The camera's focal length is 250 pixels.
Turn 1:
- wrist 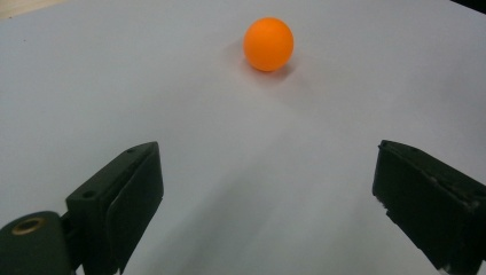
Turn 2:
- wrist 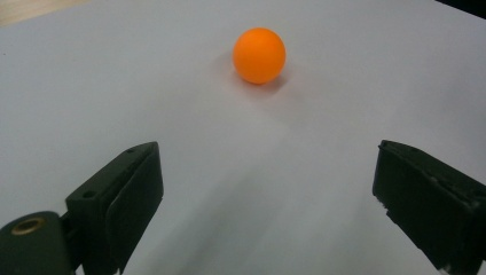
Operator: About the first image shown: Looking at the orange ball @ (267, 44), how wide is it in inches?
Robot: 1.5 inches
